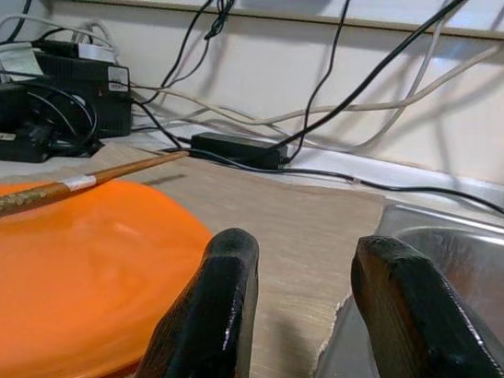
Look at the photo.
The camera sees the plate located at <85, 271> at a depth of 19.9 cm.
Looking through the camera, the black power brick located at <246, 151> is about 51.9 cm away.
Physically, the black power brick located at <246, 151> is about 13.9 cm in length.
